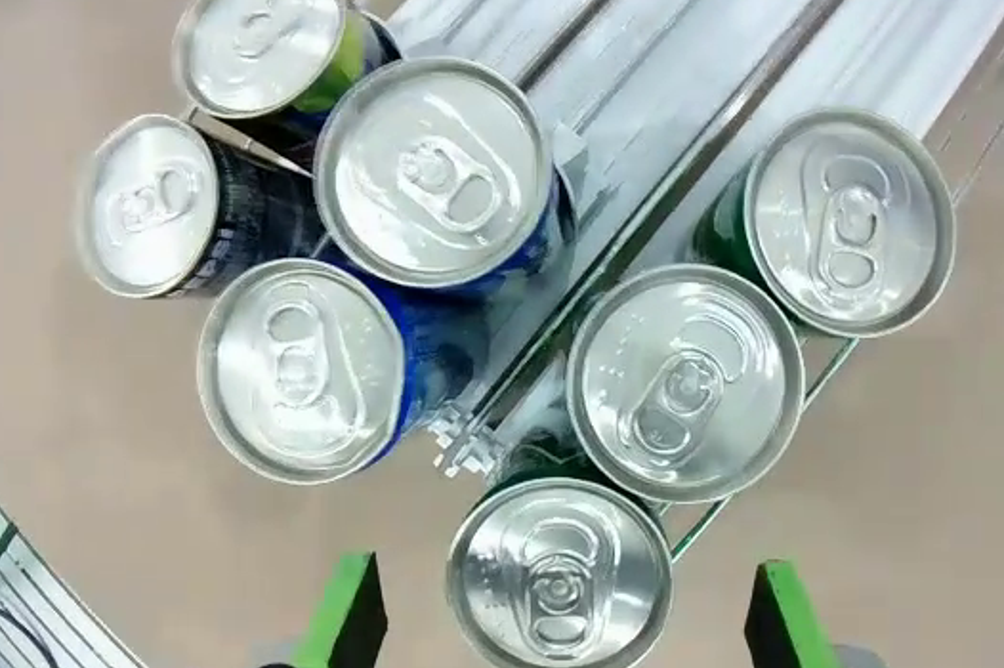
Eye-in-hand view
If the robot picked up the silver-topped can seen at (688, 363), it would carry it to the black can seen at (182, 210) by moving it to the left in the frame.
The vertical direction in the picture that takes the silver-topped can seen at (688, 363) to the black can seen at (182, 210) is up.
